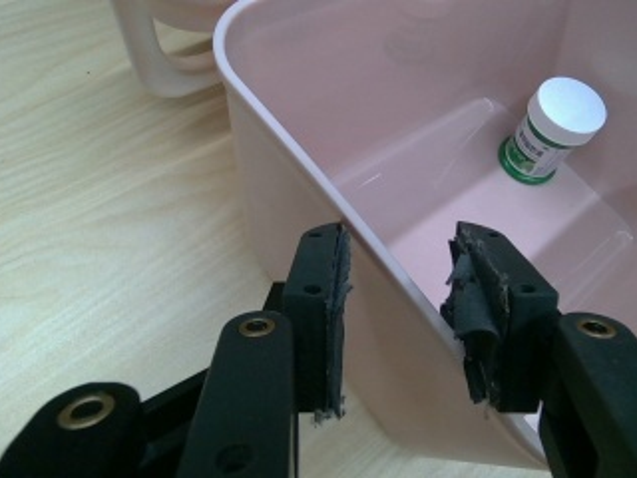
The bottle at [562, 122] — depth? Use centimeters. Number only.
23.2
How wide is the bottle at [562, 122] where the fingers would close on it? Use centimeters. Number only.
3.3
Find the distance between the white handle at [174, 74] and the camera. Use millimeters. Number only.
228
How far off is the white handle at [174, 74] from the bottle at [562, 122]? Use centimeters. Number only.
20.9
